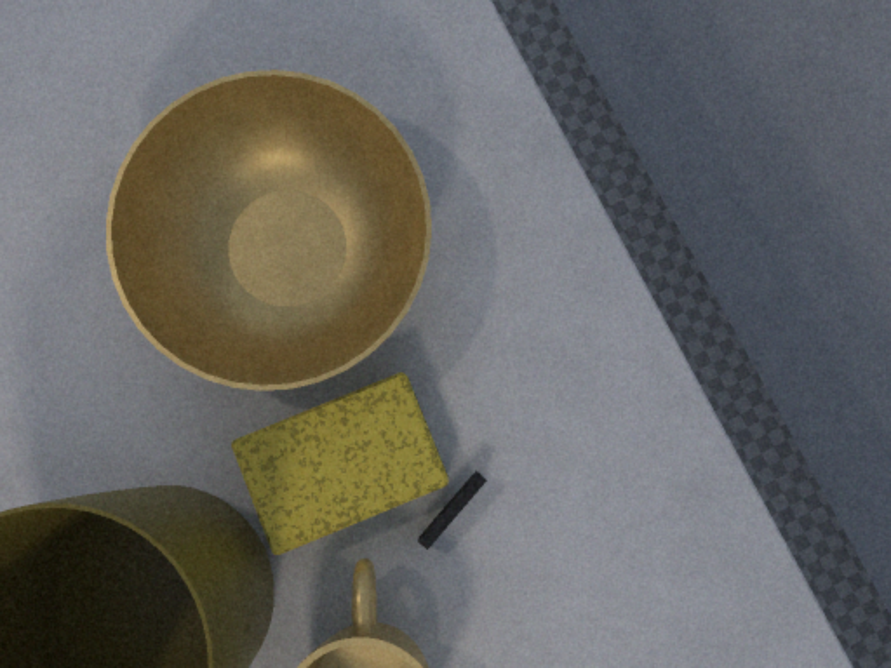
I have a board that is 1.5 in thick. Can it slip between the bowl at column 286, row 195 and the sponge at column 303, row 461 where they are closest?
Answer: No
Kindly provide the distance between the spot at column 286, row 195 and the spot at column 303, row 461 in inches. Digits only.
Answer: 6.4
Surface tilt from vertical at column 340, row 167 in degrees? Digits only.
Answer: 50
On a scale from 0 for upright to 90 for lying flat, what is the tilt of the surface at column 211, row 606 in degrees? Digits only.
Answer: 0
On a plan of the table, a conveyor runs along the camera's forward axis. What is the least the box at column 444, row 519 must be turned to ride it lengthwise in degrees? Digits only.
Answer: 39
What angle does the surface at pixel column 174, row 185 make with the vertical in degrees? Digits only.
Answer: 36
